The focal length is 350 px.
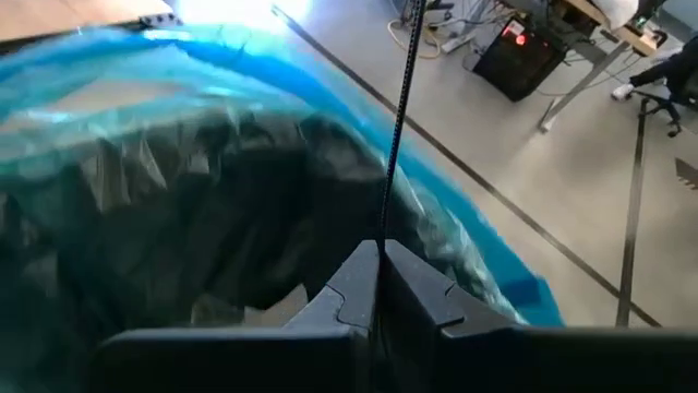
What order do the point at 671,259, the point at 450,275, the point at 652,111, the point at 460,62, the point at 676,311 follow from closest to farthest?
the point at 450,275 → the point at 676,311 → the point at 671,259 → the point at 460,62 → the point at 652,111

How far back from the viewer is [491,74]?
9.485 feet

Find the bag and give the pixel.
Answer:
[164, 164]

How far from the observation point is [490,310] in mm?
64

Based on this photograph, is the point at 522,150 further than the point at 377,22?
No

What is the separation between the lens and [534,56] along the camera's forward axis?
8.732ft

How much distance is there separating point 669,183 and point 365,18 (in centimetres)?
303.0

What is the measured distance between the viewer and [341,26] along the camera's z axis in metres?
2.615

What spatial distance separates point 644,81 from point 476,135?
246.1 cm

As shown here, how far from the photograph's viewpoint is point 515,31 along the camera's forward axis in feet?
8.669

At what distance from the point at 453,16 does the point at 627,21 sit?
138.3cm

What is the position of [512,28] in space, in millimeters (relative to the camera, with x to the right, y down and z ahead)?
(1233, -1265, 2642)

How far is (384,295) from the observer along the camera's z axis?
9.3 cm

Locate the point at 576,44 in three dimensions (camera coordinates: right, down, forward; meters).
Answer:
(1.643, -1.099, 2.520)

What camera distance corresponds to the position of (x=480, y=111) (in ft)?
8.548

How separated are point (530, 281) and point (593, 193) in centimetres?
291.2

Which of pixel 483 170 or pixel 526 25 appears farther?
pixel 526 25

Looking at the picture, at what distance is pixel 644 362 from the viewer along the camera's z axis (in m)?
0.035
